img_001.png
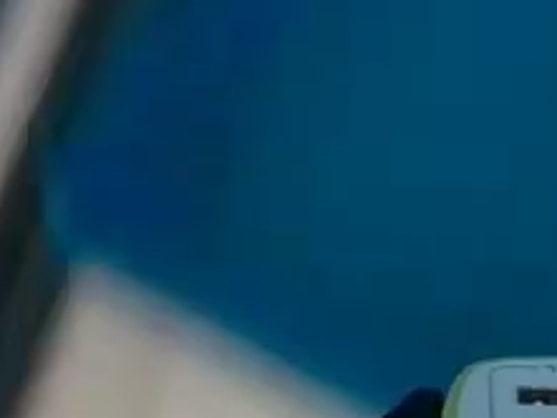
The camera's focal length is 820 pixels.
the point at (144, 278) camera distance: 23.2 centimeters
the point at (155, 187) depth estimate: 23.5 centimeters
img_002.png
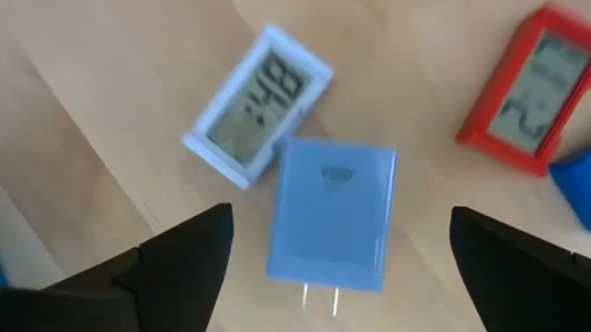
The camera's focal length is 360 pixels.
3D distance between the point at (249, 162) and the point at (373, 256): 6.6 centimeters
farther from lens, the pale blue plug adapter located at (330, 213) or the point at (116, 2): the point at (116, 2)
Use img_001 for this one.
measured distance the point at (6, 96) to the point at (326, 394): 11.5 centimeters
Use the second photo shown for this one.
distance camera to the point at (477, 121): 14.4 centimeters
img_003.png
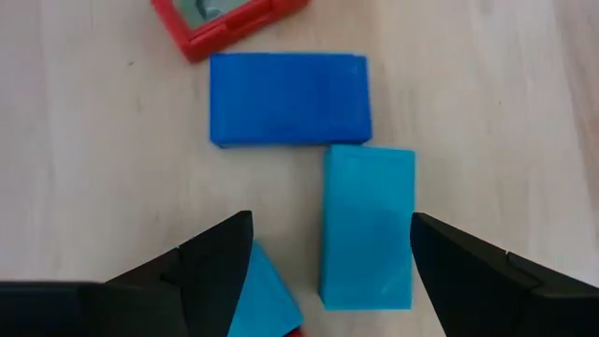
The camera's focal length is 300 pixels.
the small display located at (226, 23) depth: 11.9 centimeters
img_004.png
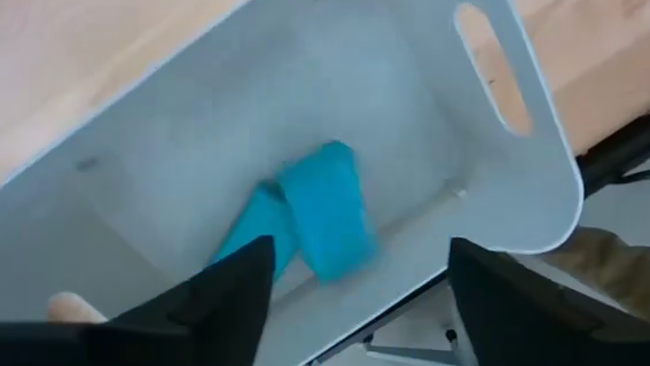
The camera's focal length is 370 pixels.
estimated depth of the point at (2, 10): 16.1 centimeters
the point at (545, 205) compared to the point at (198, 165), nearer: the point at (545, 205)
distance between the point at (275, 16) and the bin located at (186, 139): 7.6 centimeters
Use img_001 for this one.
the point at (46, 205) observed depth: 23.4 centimeters
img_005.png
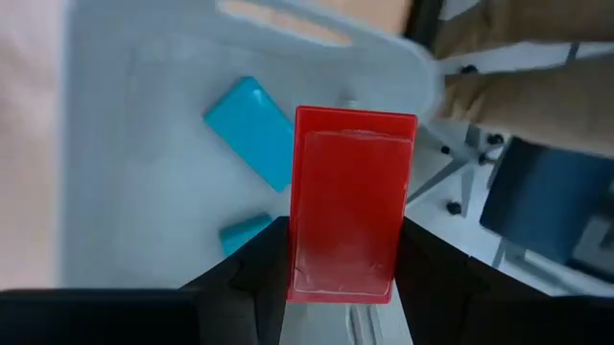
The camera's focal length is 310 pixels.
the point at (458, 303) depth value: 6.1 centimeters
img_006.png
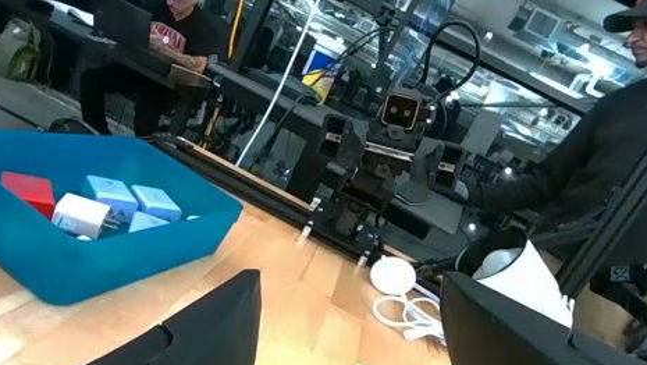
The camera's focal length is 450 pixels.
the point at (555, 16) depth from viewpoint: 372.4 centimeters
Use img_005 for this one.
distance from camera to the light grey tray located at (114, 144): 16.7 centimeters
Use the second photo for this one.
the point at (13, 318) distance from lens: 3.9 centimeters
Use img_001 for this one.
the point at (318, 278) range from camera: 23.0 centimeters
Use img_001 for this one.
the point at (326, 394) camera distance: 22.4 centimeters
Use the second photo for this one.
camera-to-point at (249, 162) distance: 15.9 centimeters
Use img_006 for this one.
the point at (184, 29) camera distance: 290.2 centimeters
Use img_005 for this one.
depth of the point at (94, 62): 15.5 centimeters
